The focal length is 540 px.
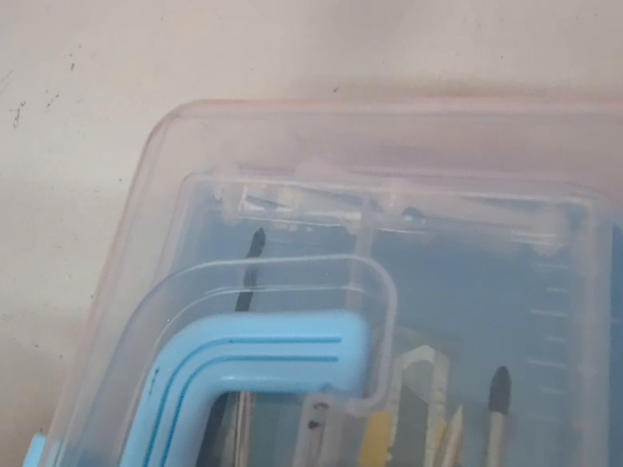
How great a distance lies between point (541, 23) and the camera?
1.048 feet

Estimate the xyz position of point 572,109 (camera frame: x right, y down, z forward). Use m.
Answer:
(0.122, -0.055, 0.292)

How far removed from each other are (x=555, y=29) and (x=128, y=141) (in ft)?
0.807

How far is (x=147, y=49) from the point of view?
0.367 metres

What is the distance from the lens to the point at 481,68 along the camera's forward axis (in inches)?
12.30

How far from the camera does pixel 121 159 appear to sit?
328 mm

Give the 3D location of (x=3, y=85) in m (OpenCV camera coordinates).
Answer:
(-0.235, -0.106, 0.379)

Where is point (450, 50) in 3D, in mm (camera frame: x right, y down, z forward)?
(72, -93, 322)

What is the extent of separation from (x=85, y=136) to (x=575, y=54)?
0.932 feet

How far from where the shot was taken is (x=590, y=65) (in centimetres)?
30.3

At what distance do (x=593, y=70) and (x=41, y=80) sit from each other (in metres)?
0.343

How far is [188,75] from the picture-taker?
34.9cm

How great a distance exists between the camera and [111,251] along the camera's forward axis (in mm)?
295

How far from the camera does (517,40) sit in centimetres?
31.7

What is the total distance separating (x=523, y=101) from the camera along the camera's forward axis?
0.983 feet
